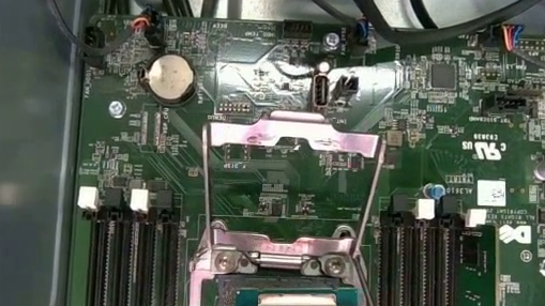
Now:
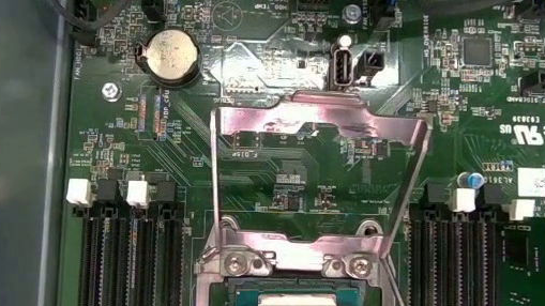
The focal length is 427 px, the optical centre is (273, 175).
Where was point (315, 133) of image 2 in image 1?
[297, 147]
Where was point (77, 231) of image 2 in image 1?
[86, 232]
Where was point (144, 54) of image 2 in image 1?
[146, 76]
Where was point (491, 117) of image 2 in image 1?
[455, 134]
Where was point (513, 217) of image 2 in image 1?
[468, 224]
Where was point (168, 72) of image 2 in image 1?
[167, 92]
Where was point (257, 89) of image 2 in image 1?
[246, 107]
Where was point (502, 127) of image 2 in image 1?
[464, 144]
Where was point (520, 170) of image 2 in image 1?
[480, 182]
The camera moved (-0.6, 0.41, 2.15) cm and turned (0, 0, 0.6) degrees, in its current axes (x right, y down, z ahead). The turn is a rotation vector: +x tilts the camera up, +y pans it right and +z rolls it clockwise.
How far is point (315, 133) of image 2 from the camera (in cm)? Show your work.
Same point in image 1: (297, 147)
Lens distortion: small
Without the rotation = (297, 147) rotated by (0, 0, -0.6) degrees = (297, 147)
Shift in x = 297 − 315 = -18 px
Pixels from centre = 297 − 273 = 24 px
Depth = (focal length × move right − pixels from centre × move ahead) / shift = (427 × (-0.6) − 24 × 2.15) / (-18) = (-256.2 − 51.6) / (-18) = -307.8 / (-18) = 17.1 cm
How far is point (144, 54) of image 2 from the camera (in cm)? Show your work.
Same point in image 1: (146, 76)
Lens distortion: small
Without the rotation = (146, 76) rotated by (0, 0, -0.6) degrees = (145, 77)
Shift in y = 77 − 54 = 23 px
Pixels from centre = 77 − 175 = -98 px
Depth = (focal length × move down − pixels from centre × move ahead) / shift = (427 × 0.41 − (-98) × 2.15) / 23 = (175.07 − (-210.7)) / 23 = 385.77 / 23 = 16.8 cm
